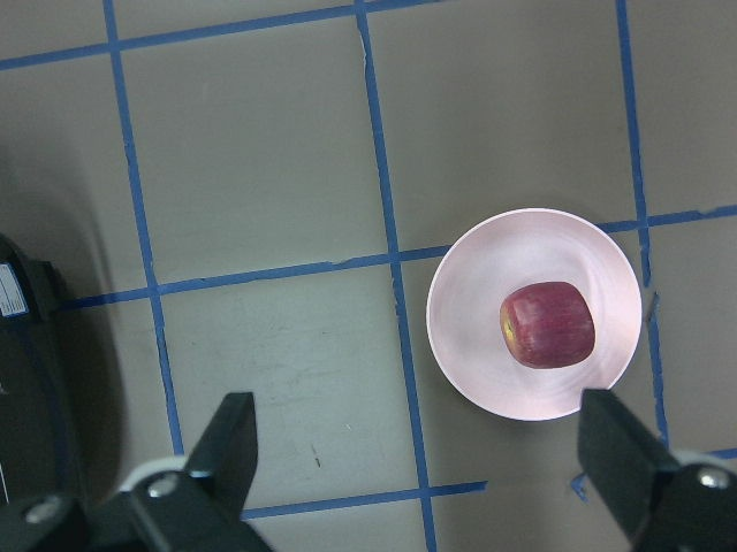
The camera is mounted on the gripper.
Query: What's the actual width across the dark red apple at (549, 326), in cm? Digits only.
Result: 7.5
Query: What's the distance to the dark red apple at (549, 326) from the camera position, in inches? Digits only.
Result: 17.4
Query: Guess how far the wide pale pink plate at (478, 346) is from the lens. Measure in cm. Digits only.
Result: 51.8
